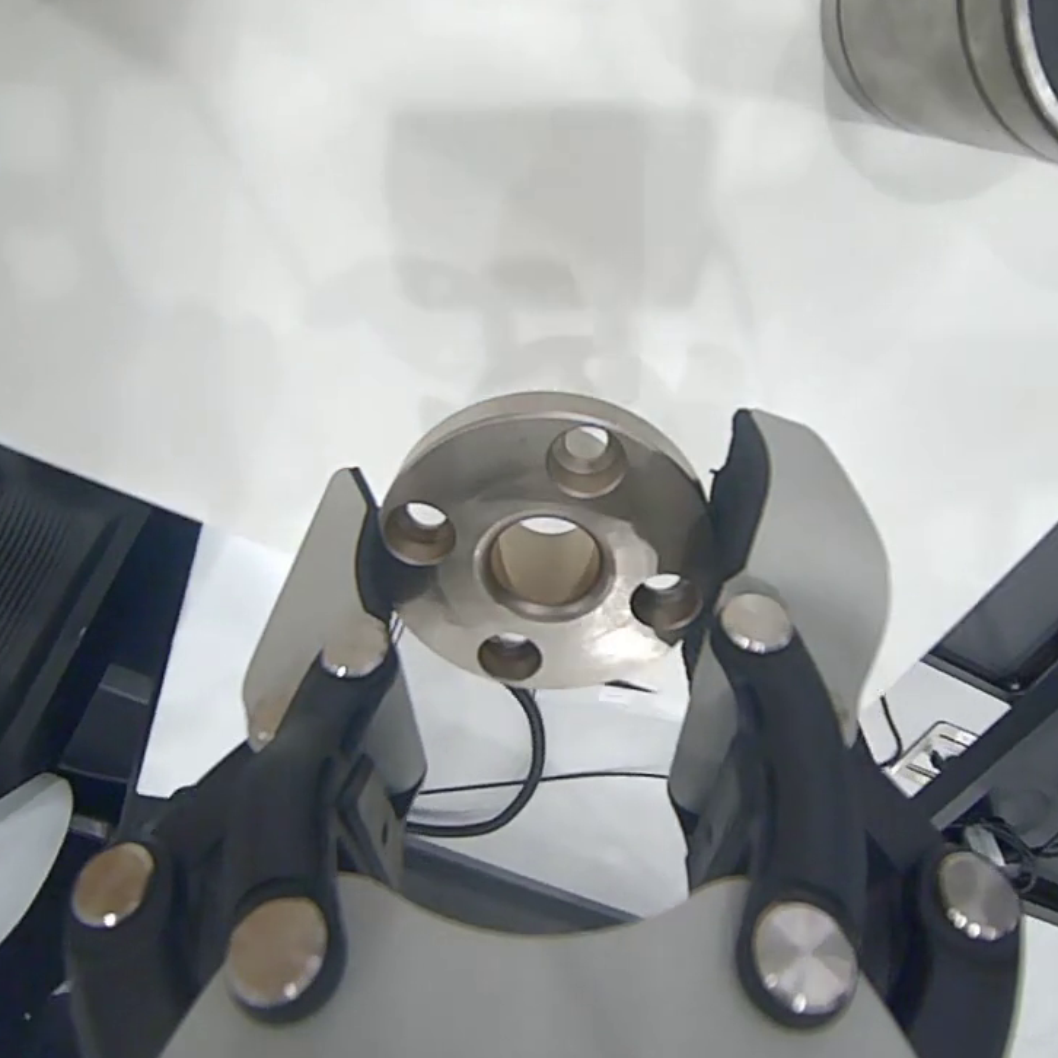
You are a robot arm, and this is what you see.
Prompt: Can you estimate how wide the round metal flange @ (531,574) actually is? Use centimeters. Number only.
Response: 4.8

